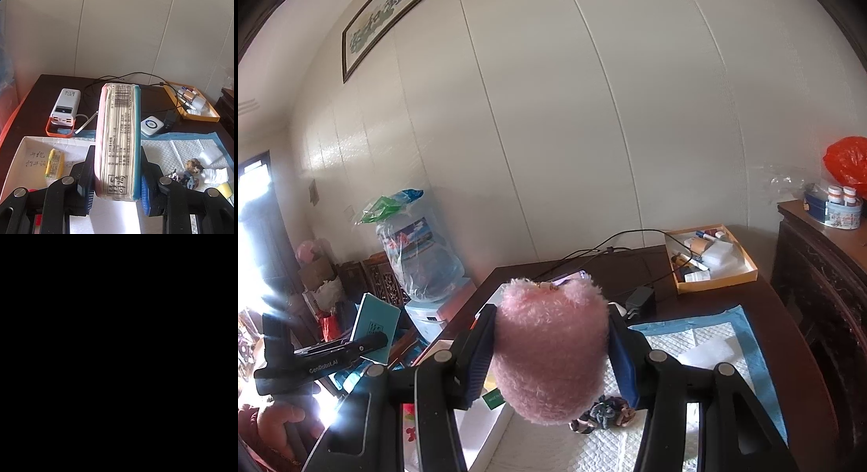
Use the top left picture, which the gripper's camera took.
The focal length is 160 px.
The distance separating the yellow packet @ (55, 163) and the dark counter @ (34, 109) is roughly 27 cm.
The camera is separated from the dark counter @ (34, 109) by 49 cm.
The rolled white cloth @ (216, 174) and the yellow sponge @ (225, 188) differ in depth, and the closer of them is the yellow sponge.
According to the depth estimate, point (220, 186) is 32 cm from the camera.
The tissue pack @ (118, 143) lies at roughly 9 cm from the camera.
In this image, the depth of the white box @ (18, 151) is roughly 31 cm.
